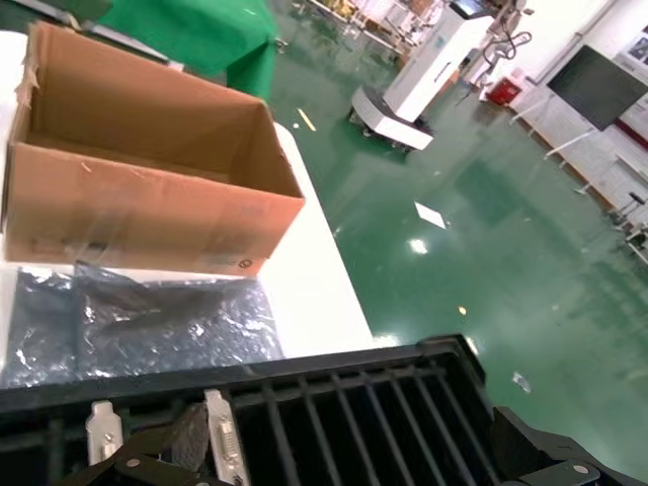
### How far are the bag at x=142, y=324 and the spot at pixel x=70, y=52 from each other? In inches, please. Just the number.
14.1

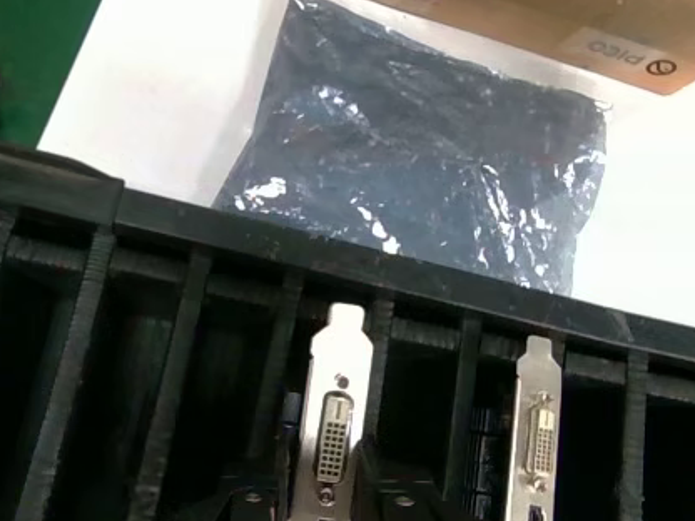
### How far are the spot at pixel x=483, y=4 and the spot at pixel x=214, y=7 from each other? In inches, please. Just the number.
7.0

